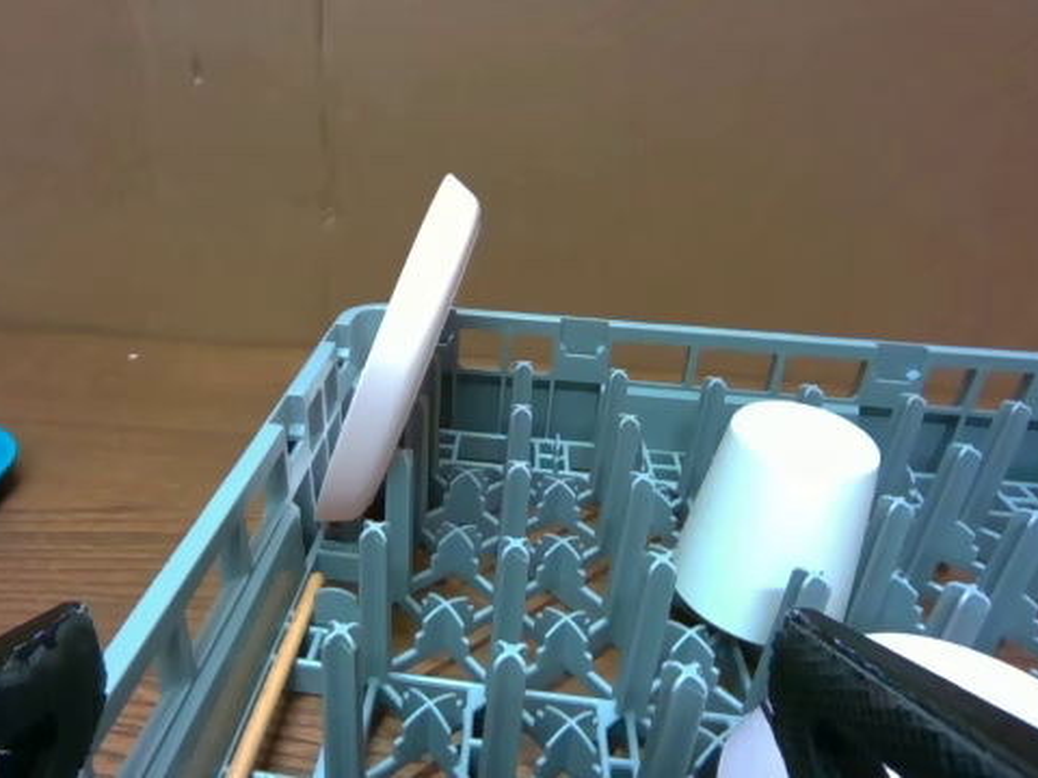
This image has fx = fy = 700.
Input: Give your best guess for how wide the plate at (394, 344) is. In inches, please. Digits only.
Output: 0.9
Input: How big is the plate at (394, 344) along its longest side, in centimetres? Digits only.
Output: 15.4
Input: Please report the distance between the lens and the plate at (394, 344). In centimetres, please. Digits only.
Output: 27.0
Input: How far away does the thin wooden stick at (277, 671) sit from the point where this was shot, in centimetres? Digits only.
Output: 28.5
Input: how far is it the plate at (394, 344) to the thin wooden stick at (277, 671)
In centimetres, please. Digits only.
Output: 14.1
